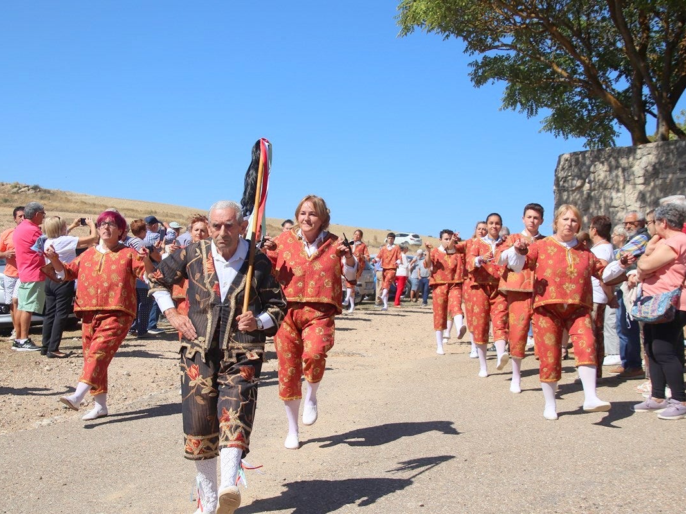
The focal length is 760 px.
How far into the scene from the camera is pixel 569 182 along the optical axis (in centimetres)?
1250

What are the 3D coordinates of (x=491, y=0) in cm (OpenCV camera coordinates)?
(251, -433, 1275)

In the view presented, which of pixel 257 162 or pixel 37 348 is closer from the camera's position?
pixel 257 162

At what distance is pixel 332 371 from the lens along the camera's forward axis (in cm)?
1036

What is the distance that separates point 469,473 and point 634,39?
11196mm

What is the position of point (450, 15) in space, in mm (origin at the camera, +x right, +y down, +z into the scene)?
(1777, -3995, 12486)

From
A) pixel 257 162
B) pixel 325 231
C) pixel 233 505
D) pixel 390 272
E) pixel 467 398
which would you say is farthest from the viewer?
pixel 390 272

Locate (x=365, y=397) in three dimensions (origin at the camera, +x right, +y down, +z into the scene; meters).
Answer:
(0.25, 1.55, 8.34)

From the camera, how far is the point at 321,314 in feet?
20.5

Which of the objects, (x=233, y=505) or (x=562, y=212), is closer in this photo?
(x=233, y=505)

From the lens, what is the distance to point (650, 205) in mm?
11190

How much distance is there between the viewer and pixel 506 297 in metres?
9.21

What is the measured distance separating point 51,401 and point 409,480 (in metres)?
4.65

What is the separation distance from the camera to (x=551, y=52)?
47.2 ft

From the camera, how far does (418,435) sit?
646 centimetres

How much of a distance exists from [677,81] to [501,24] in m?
3.31

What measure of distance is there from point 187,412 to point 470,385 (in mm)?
5109

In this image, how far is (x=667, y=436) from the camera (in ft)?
20.0

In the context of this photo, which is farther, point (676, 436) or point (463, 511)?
point (676, 436)

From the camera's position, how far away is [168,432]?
6.80 meters

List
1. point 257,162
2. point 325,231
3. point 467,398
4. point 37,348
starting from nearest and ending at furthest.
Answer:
point 257,162
point 325,231
point 467,398
point 37,348

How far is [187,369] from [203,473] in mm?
608

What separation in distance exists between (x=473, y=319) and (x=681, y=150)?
403 cm
